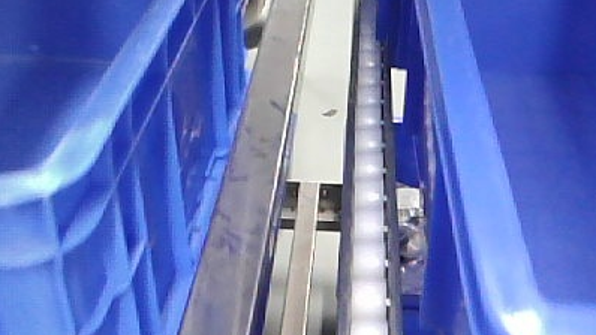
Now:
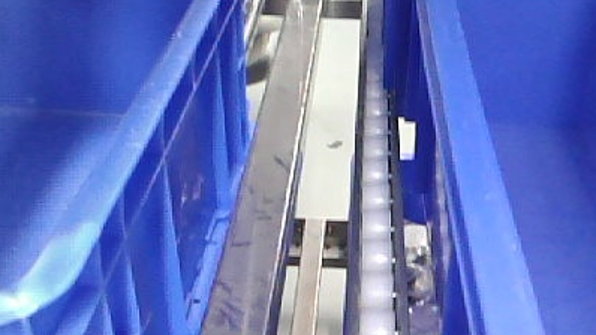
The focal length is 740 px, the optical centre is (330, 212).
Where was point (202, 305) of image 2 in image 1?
[203, 234]
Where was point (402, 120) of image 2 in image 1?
[394, 70]
